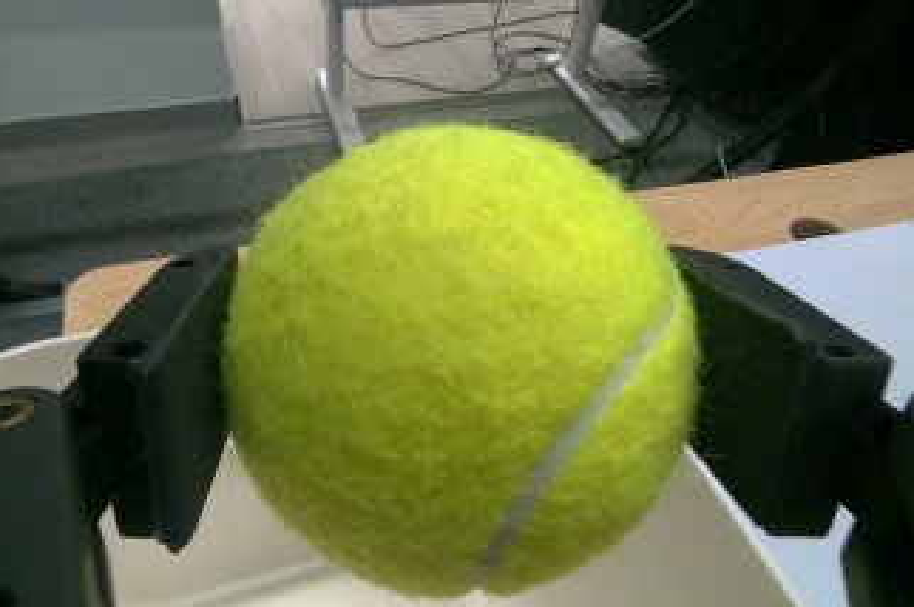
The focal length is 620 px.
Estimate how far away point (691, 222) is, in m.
0.480
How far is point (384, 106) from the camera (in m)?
1.796
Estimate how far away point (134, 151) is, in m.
1.548
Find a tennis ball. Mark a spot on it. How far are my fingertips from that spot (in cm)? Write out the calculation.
Where the fingertips would meet: pixel (435, 313), depth ≈ 10.8 cm
Tennis ball: pixel (461, 336), depth ≈ 5.5 cm
Forward = object depth − fingertip depth = 5.5 − 10.8 = -5.3 cm
Right of the fingertips ≈ 0.0 cm
Down from the fingertips ≈ 0.4 cm
Distance = √(forward² + right² + down²) = √((-5.3)² + 0.0² + 0.4²) = 5.3 cm
